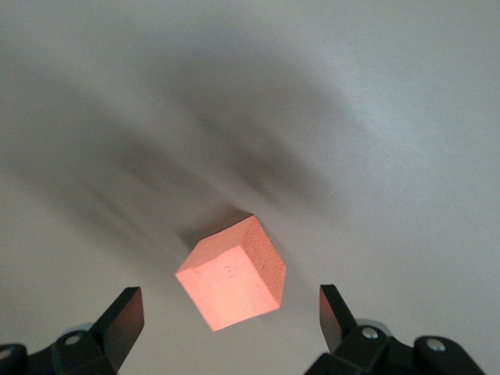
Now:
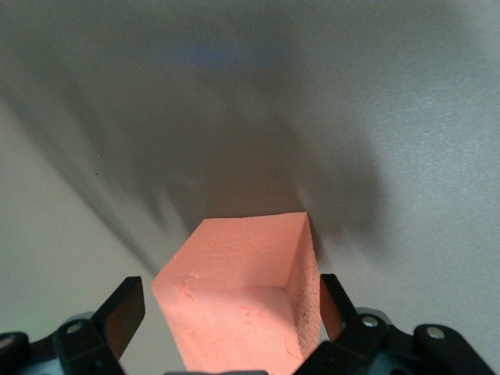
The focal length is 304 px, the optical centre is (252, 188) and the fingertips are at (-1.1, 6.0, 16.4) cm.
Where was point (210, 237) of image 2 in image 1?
[204, 247]
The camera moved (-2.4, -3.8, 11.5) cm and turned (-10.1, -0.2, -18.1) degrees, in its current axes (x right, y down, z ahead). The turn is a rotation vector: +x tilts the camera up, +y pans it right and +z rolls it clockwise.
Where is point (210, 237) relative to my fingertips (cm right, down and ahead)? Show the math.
Match in image 1: (204, 247)
Lens distortion: small
Corrected for the turn = (204, 247) rotated by (10.1, 0.2, 18.1) degrees = (198, 176)
Shift in y = 176 - 237 = -61 px
Pixels from centre = 176 - 188 = -12 px
Depth = (focal length · move down - pixels from centre · move ahead) / shift = (304 · (-3.8) - (-12) · 11.5) / (-61) = (-1155.2 - (-138)) / (-61) = -1017.2 / (-61) = 16.7 cm
Right of the camera = (x - centre x) · depth / focal length = (210 - 252) · 16.7 / 304 = -2.3 cm
Down from the camera = (y - centre y) · depth / focal length = (237 - 188) · 16.7 / 304 = 2.7 cm
Offset = (right, down, depth) - fingertips = (-2.3, 2.7, 16.7) - (-1.1, 6.0, 16.4) = (-1.2, -3.3, 0.3) cm
Would the fingertips close on that exact spot? no
